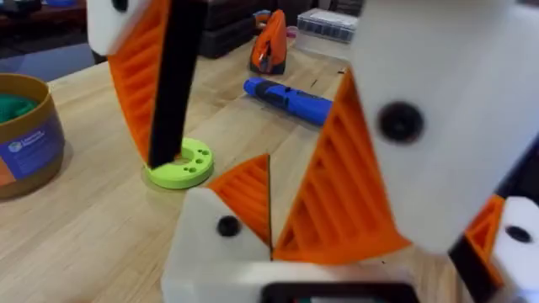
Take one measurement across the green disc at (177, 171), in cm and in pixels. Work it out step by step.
True size ≈ 8.2 cm
Endpoints: (160, 186), (208, 147)
Size in pixels = sqrt((208 - 160)^2 + (186 - 147)^2) = 62 px
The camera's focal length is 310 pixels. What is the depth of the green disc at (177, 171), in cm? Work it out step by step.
Depth = focal length * true size / size in pixels = 310 * 8.2 / 62 = 41.0 cm
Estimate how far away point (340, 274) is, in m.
0.093
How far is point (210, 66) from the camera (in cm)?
70.6
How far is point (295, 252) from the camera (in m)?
0.134
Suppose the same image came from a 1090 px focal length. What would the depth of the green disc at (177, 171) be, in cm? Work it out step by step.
Depth = focal length * true size / size in pixels = 1090 * 8.2 / 62 = 144.2 cm
